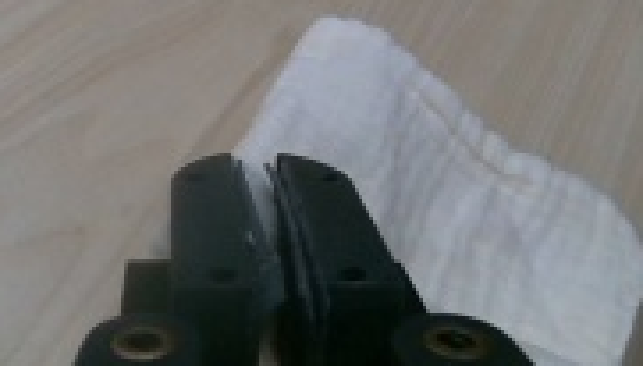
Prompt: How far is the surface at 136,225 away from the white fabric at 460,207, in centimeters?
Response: Around 9.2 centimeters

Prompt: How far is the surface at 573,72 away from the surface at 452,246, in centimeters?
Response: Around 14.8 centimeters

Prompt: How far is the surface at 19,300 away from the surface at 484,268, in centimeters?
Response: Around 12.6 centimeters

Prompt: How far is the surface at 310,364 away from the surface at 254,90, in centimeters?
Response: Around 17.1 centimeters

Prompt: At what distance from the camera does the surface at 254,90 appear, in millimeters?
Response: Around 244 millimeters

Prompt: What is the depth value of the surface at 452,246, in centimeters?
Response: Around 22.4 centimeters

